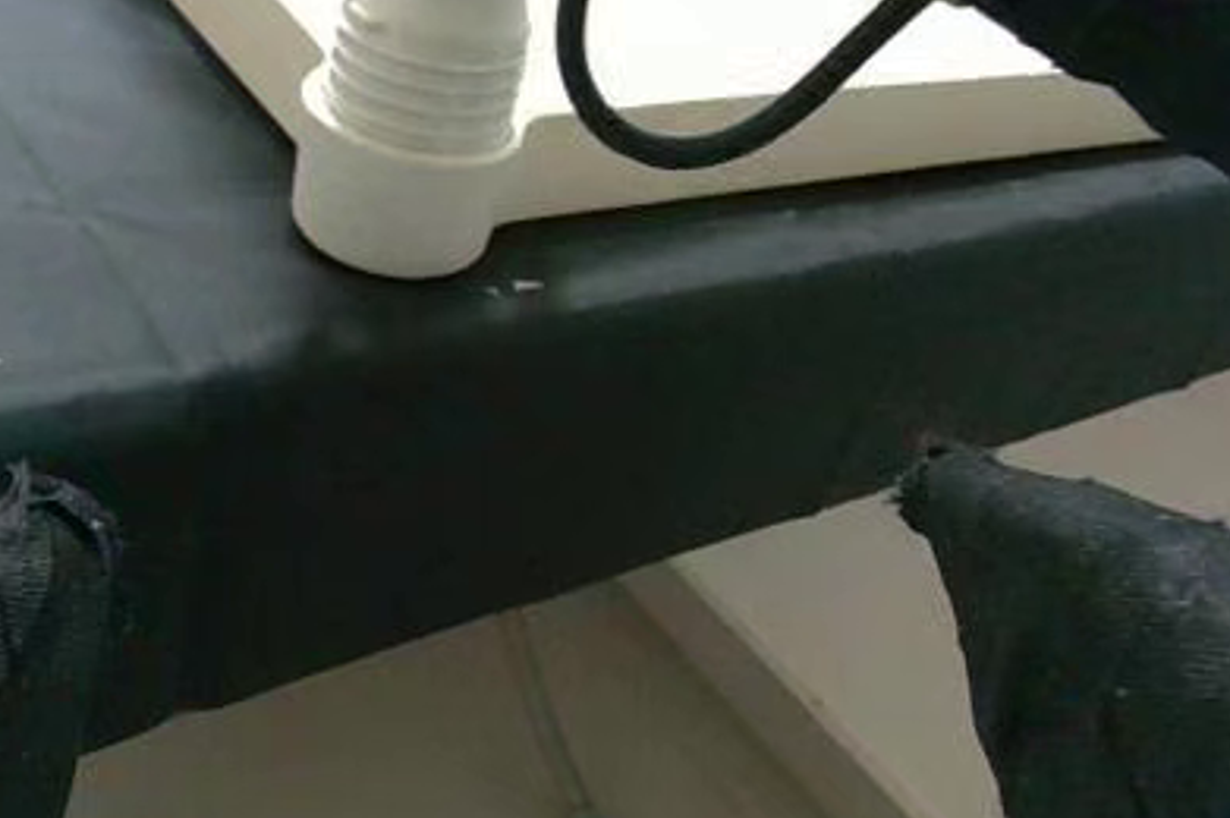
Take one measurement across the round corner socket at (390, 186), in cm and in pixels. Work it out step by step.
Real size ≈ 5.0 cm
Edge pixels: (296, 153), (495, 223)
Apparent size = √((495 − 296)² + (223 − 153)²) = 211 px
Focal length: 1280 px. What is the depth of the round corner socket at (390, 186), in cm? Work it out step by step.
Distance = focal length × real size / apparent size = 1280 × 5.0 / 211 = 30.3 cm
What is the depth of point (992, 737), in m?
0.091
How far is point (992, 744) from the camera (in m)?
0.091
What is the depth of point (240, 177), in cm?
32.3
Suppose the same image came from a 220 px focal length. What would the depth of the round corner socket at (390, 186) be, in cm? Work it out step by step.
Distance = focal length × real size / apparent size = 220 × 5.0 / 211 = 5.2 cm
